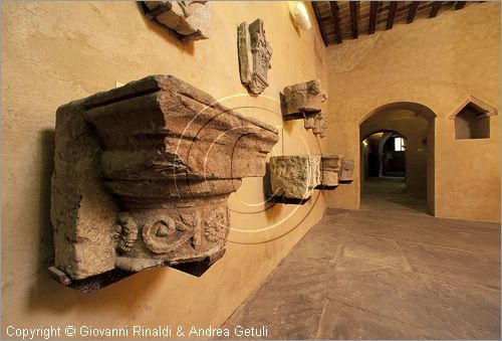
Input: How about the stone architectural fragment at (148, 176), does it exceed 35 centimetres across?
Output: yes
Input: Checking: how far is the stone architectural fragment at (148, 176) from my camera right now (cm)? Round it. Spell it out.
Output: seventy-five centimetres
